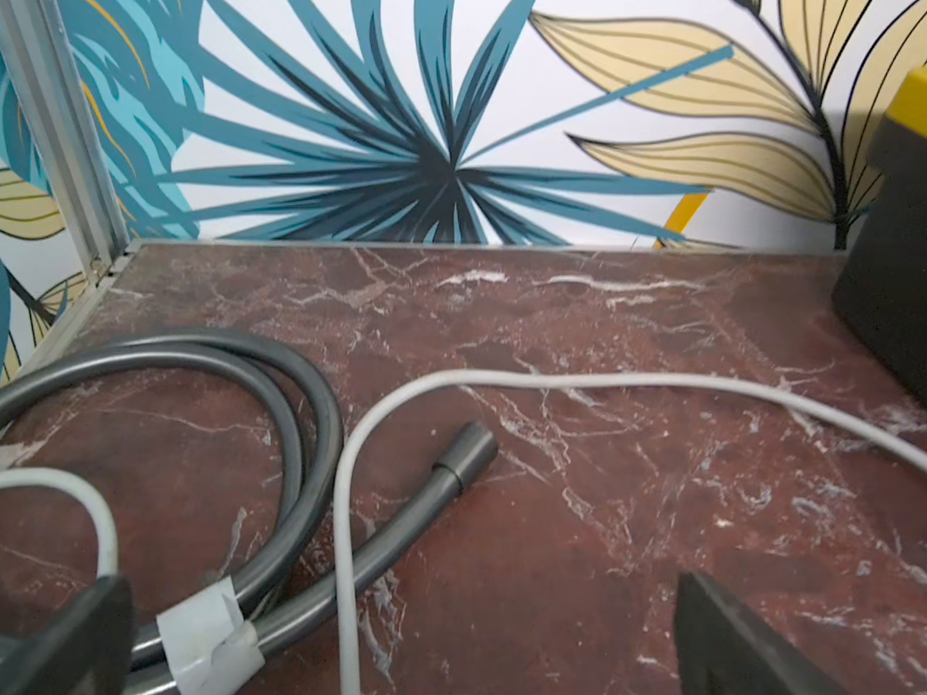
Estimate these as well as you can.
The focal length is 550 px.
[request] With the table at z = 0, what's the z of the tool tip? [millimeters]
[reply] 154 mm.
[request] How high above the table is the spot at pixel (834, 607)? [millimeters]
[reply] 0 mm.
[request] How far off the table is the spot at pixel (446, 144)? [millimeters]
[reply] 69 mm.
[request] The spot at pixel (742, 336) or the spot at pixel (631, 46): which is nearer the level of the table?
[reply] The spot at pixel (742, 336).
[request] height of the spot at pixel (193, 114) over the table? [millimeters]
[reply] 91 mm.
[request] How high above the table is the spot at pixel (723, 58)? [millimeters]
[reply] 135 mm.
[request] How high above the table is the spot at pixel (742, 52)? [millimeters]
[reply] 139 mm.
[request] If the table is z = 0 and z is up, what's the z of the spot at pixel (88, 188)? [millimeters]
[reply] 40 mm.
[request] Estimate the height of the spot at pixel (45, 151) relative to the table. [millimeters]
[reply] 73 mm.
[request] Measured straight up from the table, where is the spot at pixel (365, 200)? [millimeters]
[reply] 21 mm.
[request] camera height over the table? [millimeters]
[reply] 251 mm.
